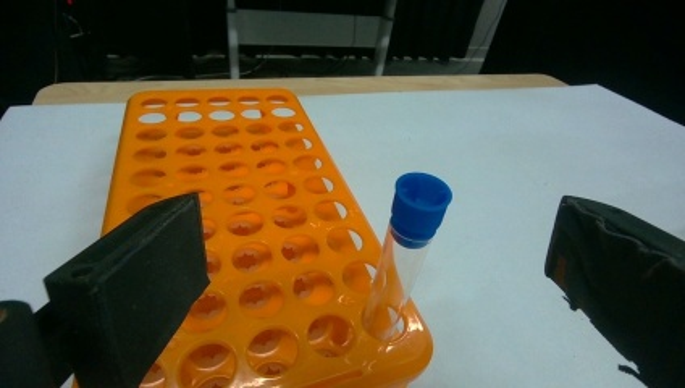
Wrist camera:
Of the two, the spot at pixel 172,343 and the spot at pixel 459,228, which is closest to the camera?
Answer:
the spot at pixel 172,343
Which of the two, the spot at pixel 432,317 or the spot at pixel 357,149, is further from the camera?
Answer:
the spot at pixel 357,149
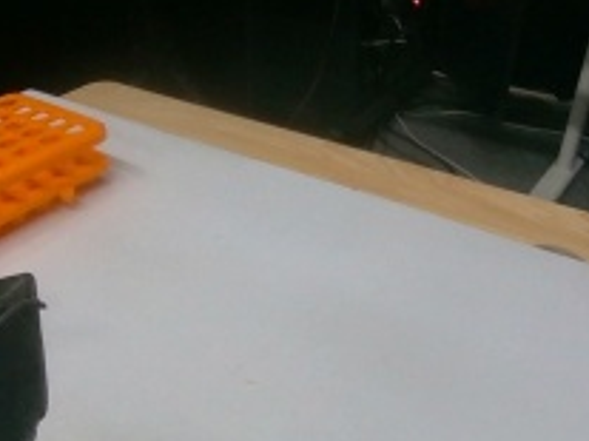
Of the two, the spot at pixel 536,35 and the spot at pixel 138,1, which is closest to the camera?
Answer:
the spot at pixel 138,1
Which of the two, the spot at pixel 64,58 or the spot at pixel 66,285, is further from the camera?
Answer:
the spot at pixel 64,58
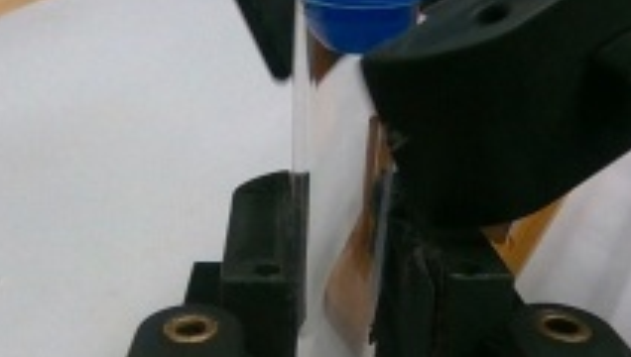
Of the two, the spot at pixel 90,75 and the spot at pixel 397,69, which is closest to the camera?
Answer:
the spot at pixel 397,69
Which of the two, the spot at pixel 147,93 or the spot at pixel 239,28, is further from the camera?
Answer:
the spot at pixel 239,28
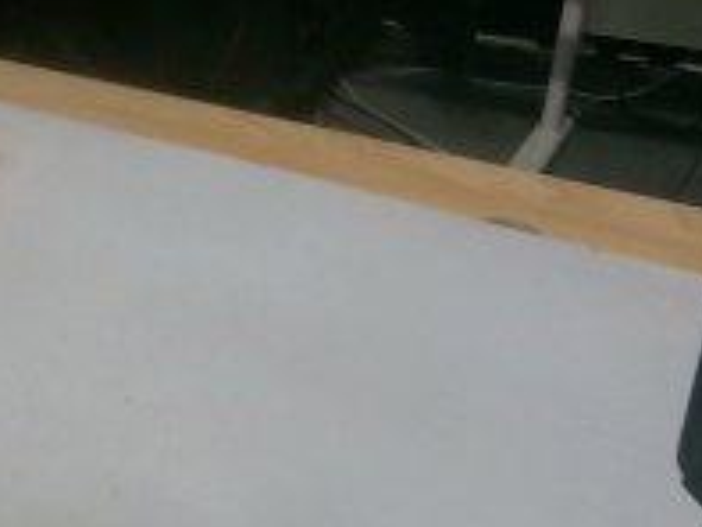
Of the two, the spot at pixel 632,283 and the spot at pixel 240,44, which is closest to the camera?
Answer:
the spot at pixel 632,283
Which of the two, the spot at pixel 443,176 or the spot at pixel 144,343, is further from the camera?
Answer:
the spot at pixel 443,176
